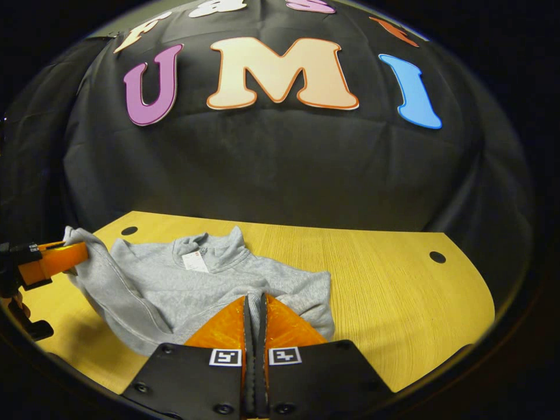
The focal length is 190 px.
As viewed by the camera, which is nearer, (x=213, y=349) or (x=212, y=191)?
(x=213, y=349)

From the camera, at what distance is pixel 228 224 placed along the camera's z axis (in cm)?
50.2

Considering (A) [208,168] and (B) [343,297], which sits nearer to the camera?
(B) [343,297]

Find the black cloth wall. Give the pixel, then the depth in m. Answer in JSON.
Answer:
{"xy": [279, 163], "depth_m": 0.440}

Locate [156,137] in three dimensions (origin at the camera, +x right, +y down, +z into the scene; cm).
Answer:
(-34.5, -24.3, 41.0)

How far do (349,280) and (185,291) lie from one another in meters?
0.27

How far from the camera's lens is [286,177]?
452 mm

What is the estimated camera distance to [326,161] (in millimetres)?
427

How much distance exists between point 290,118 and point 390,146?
26.5 centimetres

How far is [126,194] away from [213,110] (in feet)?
1.48

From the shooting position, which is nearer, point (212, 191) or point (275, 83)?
point (275, 83)

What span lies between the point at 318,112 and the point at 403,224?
16.58 inches

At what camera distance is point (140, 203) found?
0.51 m

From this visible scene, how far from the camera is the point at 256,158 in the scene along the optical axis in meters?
0.44

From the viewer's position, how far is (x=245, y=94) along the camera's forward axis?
1.194 feet

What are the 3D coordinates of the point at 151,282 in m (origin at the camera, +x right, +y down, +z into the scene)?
(-0.212, 0.139, 0.236)

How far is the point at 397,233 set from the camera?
45.5 centimetres

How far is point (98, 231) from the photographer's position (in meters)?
0.42
